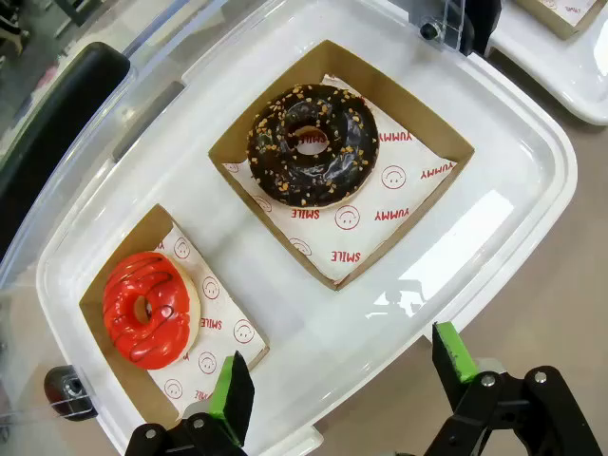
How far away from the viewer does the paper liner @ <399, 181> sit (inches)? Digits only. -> 9.4
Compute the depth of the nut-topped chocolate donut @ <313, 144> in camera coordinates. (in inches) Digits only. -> 9.4
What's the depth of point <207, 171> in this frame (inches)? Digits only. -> 11.0
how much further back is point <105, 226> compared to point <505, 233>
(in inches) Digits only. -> 3.4
